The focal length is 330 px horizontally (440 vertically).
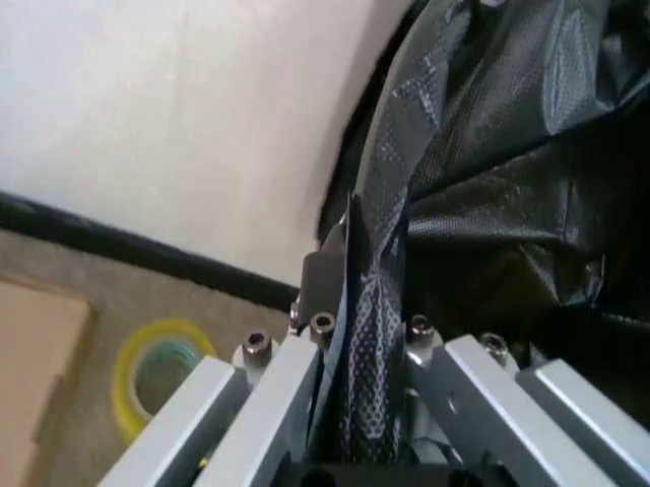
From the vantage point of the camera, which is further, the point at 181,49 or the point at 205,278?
the point at 205,278

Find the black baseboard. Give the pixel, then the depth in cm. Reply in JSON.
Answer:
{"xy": [122, 245], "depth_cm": 44.9}

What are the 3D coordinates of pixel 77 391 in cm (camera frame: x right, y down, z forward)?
(-28.7, 12.6, 37.9)

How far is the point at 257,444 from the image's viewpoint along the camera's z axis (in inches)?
2.47

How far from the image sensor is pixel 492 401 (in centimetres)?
6.9

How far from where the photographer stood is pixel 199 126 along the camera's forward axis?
0.355 metres

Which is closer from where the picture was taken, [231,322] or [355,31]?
[355,31]

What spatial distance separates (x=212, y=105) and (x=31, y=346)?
0.852 ft

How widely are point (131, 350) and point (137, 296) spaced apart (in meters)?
0.082

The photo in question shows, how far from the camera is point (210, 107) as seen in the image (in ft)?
1.125

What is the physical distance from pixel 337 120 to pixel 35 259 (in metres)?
0.407

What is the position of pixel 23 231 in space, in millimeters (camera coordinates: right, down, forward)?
(-387, -14, 420)

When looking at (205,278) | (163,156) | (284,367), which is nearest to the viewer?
(284,367)

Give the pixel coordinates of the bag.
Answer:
[507, 203]

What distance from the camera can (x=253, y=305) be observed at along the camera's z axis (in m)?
0.535

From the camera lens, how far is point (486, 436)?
0.071 metres

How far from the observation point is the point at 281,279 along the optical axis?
0.518 m

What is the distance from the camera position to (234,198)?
41.5 cm

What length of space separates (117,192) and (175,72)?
157 mm
